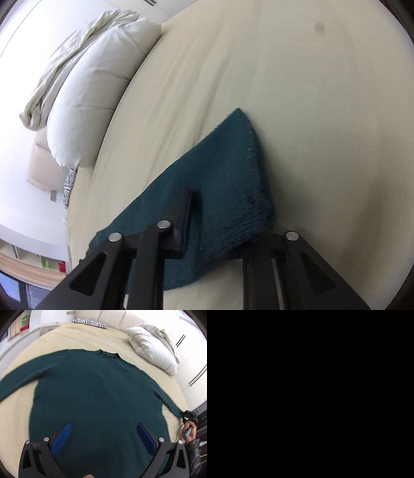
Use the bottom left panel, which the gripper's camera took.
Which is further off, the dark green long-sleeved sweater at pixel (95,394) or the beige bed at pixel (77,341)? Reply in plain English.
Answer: The beige bed is further away.
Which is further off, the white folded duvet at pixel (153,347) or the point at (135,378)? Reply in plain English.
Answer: The white folded duvet at pixel (153,347) is further away.
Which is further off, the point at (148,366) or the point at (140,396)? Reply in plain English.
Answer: The point at (148,366) is further away.
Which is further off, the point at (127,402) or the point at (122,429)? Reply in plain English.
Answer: The point at (127,402) is further away.
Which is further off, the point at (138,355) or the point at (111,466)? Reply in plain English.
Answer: The point at (138,355) is further away.
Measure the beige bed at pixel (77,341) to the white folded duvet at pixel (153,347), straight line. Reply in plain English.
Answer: About 54.0 centimetres.
